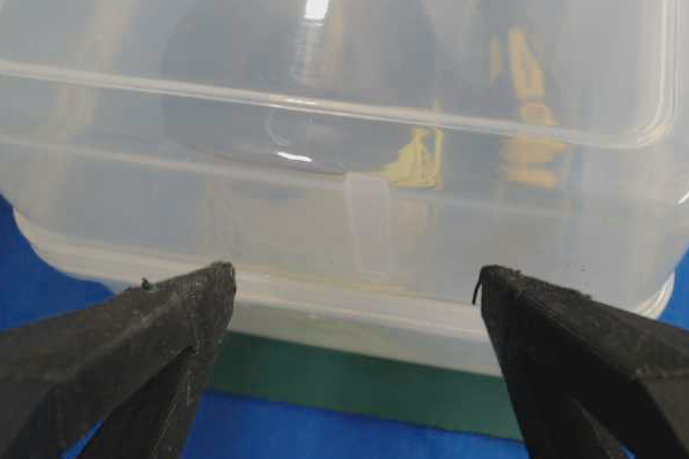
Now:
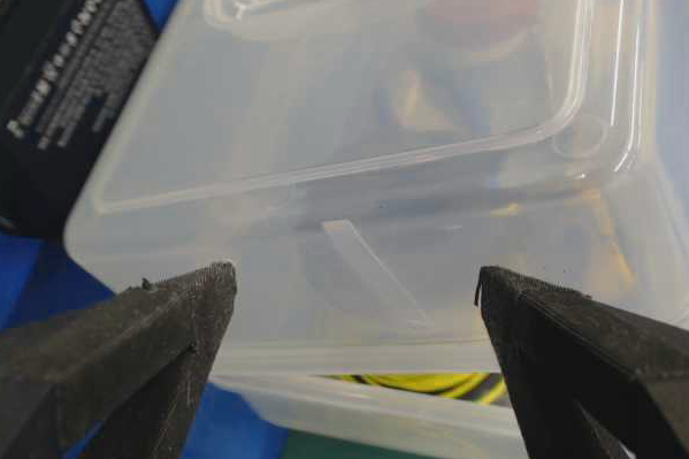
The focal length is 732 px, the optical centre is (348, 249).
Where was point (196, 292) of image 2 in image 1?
on the gripper
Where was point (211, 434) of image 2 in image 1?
hidden
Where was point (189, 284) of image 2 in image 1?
on the gripper
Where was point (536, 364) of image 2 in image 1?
on the gripper
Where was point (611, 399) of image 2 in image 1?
on the gripper
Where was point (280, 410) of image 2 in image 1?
hidden
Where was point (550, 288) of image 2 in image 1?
on the gripper
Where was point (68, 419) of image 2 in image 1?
on the gripper
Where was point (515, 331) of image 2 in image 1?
on the gripper
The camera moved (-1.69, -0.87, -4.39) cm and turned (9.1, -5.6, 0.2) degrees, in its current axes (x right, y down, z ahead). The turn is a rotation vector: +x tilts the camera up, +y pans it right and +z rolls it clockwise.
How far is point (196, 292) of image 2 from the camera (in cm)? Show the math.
Match in image 1: it moves with the camera, so can't triangulate
Estimated depth ~ 13.9 cm
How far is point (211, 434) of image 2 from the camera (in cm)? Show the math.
Match in image 1: hidden, so can't triangulate
Estimated depth ~ 31.9 cm
